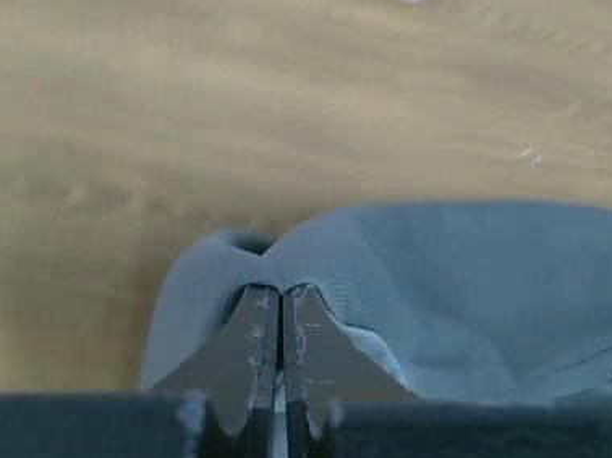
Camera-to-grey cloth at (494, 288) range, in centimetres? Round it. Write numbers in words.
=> forty-five centimetres
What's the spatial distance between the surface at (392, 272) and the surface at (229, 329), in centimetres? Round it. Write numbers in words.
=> thirty-three centimetres
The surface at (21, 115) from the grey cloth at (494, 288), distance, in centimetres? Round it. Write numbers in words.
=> thirty-three centimetres
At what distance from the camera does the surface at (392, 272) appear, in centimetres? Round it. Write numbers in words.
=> forty-two centimetres
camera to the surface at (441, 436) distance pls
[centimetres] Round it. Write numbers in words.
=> three centimetres
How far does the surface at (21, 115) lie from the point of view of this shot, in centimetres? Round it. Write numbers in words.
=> thirty-eight centimetres
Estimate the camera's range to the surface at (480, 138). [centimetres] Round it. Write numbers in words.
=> forty-nine centimetres
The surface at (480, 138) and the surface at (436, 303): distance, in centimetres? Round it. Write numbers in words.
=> fourteen centimetres
